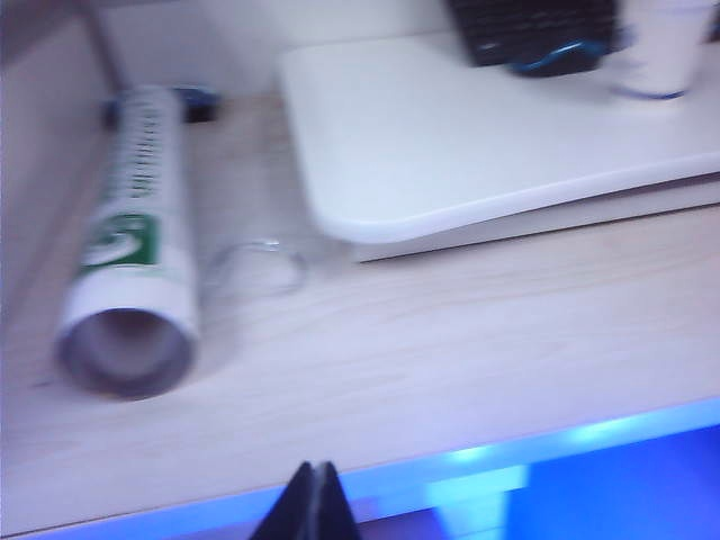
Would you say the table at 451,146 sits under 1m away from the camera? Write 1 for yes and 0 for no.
1
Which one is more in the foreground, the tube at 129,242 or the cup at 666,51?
The tube
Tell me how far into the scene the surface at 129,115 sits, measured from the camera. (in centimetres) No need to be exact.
46cm
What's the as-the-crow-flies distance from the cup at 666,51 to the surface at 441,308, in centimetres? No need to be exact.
29cm
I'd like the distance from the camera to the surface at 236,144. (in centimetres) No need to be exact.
58cm
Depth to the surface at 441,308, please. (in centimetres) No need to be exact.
34cm
